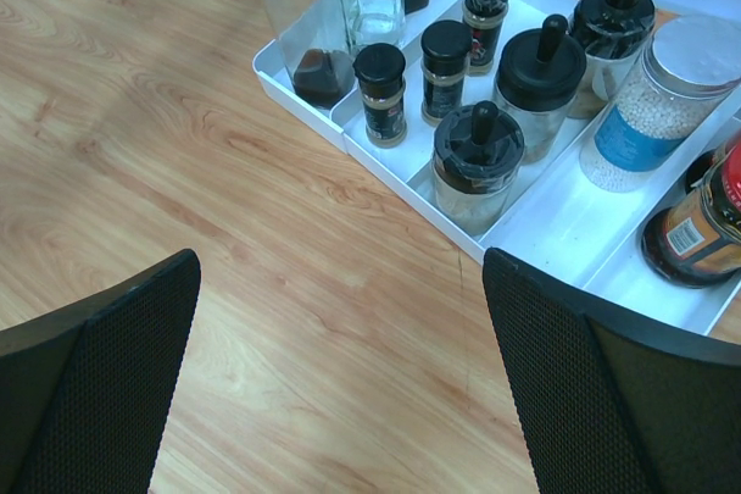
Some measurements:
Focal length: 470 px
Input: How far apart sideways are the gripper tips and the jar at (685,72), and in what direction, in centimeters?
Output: 20.7 centimeters right
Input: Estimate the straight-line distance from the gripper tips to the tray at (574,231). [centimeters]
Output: 32.2 centimeters
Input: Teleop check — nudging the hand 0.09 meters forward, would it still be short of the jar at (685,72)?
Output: yes
